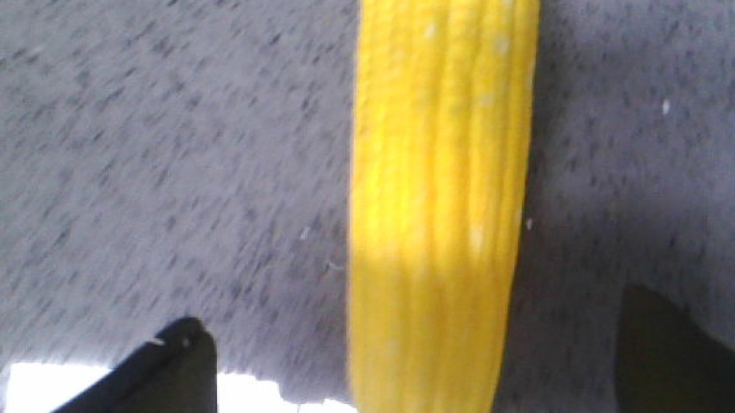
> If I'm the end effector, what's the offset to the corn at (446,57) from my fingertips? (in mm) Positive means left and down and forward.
-6, -44, 66
